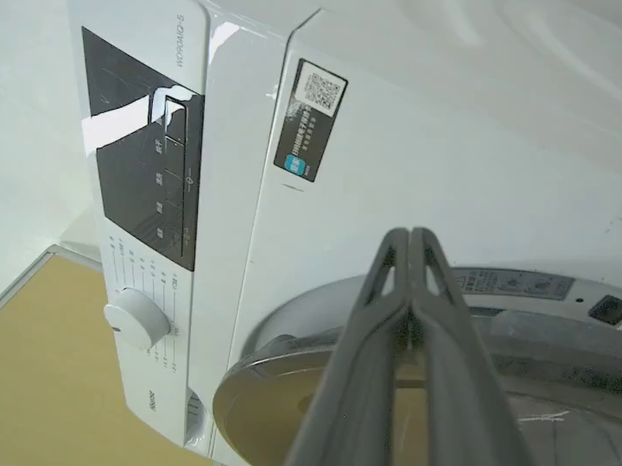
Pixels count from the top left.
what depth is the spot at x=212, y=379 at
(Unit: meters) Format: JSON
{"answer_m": 0.478}

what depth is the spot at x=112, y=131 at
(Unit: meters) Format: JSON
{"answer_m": 0.310}

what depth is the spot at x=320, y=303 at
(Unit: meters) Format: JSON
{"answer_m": 0.310}

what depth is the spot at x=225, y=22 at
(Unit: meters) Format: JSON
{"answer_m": 0.220}

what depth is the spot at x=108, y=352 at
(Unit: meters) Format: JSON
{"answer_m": 1.221}

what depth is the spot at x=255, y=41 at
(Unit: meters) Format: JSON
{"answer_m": 0.219}

